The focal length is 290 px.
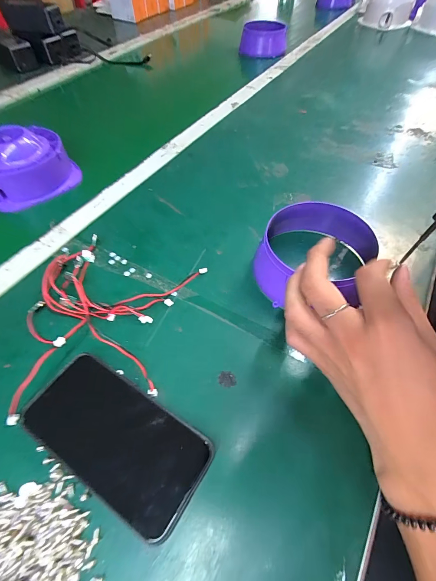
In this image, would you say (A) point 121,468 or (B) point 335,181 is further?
(B) point 335,181

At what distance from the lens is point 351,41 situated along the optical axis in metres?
0.902

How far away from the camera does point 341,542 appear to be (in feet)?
0.654

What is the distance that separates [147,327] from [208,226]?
15.5 centimetres

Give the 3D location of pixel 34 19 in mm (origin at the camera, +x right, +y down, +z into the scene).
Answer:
(-404, -597, 648)

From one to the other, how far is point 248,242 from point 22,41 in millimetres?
743

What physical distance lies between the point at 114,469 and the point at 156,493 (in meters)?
0.035

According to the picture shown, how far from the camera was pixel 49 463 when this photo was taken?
0.226 m

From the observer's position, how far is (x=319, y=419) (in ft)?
0.779

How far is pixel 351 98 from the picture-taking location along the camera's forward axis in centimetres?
60.6

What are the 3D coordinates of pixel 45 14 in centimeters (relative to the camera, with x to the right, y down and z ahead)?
(-37.3, -59.9, 63.7)

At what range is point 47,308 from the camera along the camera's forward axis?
0.995 feet

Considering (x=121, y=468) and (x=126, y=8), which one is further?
(x=126, y=8)

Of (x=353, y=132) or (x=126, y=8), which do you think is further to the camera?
(x=126, y=8)

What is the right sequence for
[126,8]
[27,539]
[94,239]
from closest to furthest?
1. [27,539]
2. [94,239]
3. [126,8]

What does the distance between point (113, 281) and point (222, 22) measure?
1.277 meters

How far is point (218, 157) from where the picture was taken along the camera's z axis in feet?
1.517

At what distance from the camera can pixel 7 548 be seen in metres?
0.191

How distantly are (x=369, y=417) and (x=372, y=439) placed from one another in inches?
0.70

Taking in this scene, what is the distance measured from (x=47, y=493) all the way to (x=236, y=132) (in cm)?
54.2

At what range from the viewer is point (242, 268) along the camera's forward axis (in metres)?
0.337

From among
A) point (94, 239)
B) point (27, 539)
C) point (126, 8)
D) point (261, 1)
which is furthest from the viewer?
point (261, 1)

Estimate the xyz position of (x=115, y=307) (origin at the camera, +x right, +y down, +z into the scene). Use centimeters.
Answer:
(-10.4, 1.7, 29.7)
